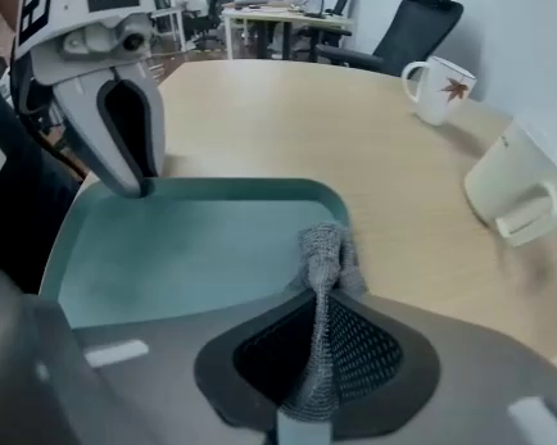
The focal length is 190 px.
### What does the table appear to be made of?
The tabletop looks like light wood or a wood-look laminate.

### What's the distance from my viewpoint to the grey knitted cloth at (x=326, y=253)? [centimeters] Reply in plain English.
I'd estimate 11.6 centimeters.

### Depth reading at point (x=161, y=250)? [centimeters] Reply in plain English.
It's 14.2 centimeters away.

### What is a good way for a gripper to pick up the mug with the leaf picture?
Grip it gently by the handle

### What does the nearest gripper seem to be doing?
Moving a cloth at the green tray

